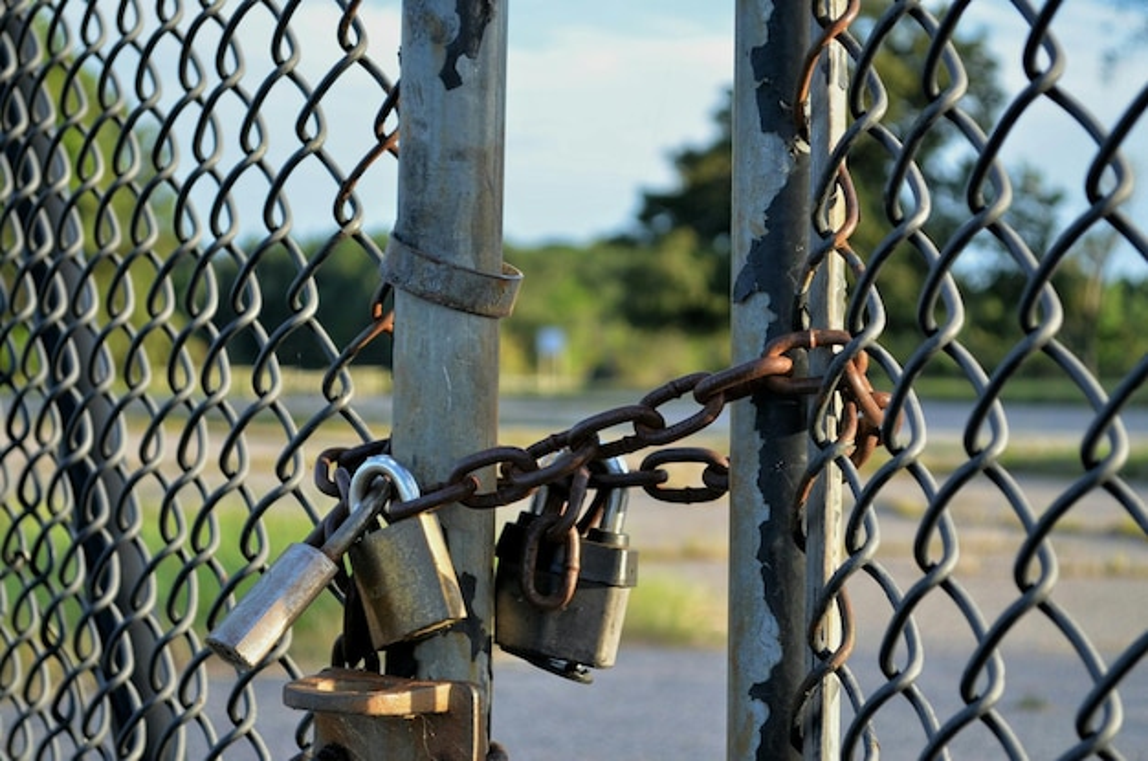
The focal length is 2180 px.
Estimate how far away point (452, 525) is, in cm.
96.2
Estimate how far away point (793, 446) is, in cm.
92.2
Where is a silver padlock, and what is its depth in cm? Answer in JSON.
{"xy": [587, 604], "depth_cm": 96.6}
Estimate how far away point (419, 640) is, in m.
0.965
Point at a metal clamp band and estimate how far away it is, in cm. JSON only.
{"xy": [450, 281], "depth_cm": 96.1}
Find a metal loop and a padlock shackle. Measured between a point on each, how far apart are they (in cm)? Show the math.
Metal loop: at (532, 558), depth ≈ 95.7 cm
Padlock shackle: at (615, 497), depth ≈ 97.4 cm
Gap in the image plane ≈ 4.5 cm
Depth gap = 97.4 - 95.7 = 1.7 cm
Total distance = √(gap in the image plane² + depth gap²) = √(4.5² + 1.7²) = 4.8 cm
